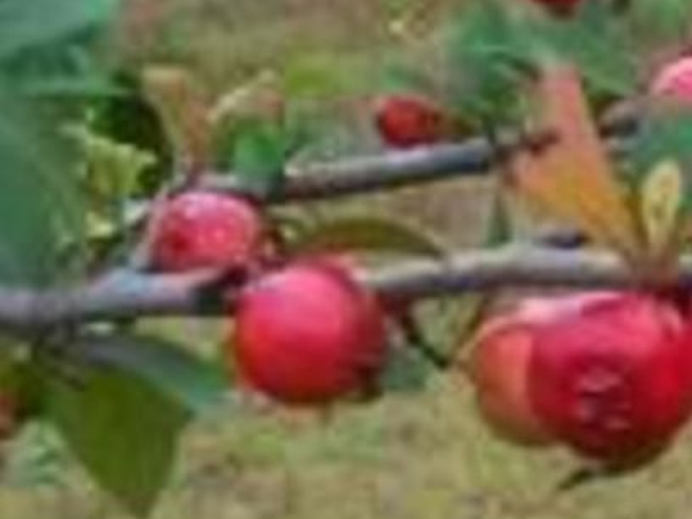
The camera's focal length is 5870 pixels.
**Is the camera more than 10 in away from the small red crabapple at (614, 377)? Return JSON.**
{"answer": true}

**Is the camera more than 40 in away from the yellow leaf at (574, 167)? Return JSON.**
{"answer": false}

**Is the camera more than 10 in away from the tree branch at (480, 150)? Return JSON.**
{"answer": true}

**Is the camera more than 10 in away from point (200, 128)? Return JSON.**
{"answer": true}

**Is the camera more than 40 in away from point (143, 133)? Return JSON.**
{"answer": false}

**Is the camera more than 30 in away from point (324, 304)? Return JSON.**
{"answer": false}

